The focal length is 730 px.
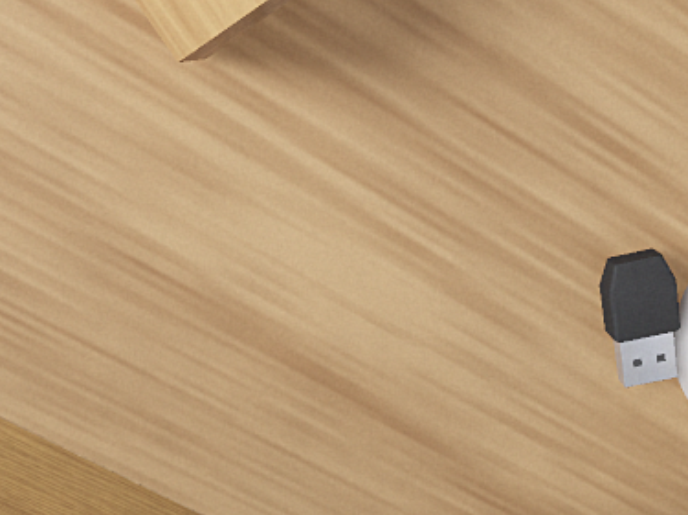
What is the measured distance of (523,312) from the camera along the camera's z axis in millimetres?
165

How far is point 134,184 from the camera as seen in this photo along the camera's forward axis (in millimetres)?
156

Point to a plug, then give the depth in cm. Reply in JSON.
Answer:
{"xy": [641, 316], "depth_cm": 15.7}

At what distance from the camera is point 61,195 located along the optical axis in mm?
157

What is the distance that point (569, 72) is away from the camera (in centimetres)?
15.1

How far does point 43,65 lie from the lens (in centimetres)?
14.9

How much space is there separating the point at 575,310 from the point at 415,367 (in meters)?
0.038

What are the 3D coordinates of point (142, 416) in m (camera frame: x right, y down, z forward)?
(-0.047, 0.037, 0.172)

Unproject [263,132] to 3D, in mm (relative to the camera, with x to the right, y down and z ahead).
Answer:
(-17, -26, 154)

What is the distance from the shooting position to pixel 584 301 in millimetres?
165

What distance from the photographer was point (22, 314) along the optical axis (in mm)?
164

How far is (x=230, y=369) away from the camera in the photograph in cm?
16.8
